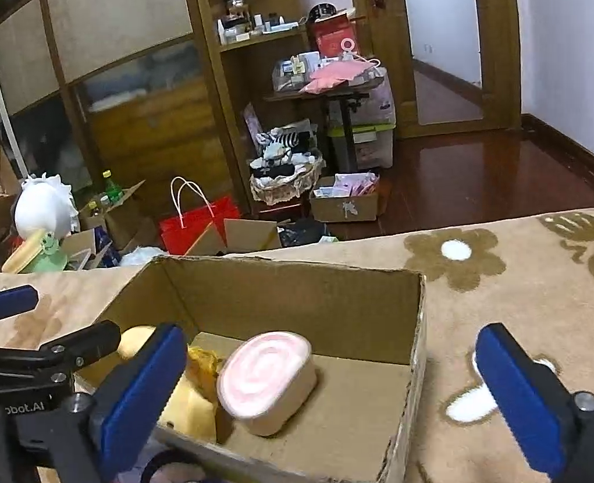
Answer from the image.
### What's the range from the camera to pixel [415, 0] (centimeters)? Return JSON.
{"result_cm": 147.9}

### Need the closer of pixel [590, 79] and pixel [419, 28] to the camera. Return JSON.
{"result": "pixel [590, 79]"}

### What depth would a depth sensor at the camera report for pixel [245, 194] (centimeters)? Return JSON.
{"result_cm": 143.1}

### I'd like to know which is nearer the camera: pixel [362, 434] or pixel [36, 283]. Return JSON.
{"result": "pixel [362, 434]"}

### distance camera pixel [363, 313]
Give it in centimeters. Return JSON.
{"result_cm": 26.6}

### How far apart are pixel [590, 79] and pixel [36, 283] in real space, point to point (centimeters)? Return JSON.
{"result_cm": 200.0}

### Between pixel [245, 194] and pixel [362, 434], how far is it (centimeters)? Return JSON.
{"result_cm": 125.8}

